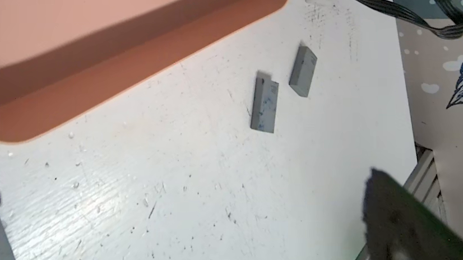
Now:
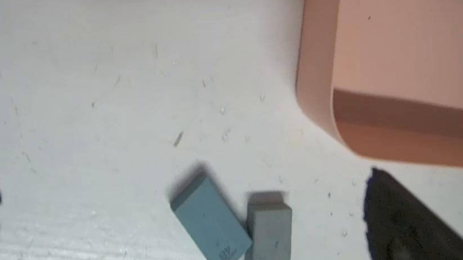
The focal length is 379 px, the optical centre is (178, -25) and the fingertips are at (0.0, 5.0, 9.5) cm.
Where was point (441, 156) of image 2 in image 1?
[158, 62]
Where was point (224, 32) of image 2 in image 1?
out of view
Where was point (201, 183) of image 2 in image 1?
out of view
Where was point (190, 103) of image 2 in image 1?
out of view
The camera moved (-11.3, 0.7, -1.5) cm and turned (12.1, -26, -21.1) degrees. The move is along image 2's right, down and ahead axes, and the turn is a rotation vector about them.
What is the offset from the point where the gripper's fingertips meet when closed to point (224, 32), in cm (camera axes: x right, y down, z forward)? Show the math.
In image 1: out of view, so can't triangulate
Estimated depth ≈ 22.7 cm
Right of the camera ≈ 2.8 cm
Down from the camera ≈ 3.2 cm
Offset = (right, down, depth) - fingertips = (2.8, 3.2, 22.7) - (0.0, 5.0, 9.5) = (2.8, -1.8, 13.2) cm
Between the fingers? no
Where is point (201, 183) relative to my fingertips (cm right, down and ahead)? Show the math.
In image 1: out of view, so can't triangulate
Estimated depth ≈ 20.4 cm
Right of the camera ≈ 1.2 cm
Down from the camera ≈ 10.5 cm
Offset = (right, down, depth) - fingertips = (1.2, 10.5, 20.4) - (0.0, 5.0, 9.5) = (1.2, 5.5, 10.9) cm
Between the fingers? no
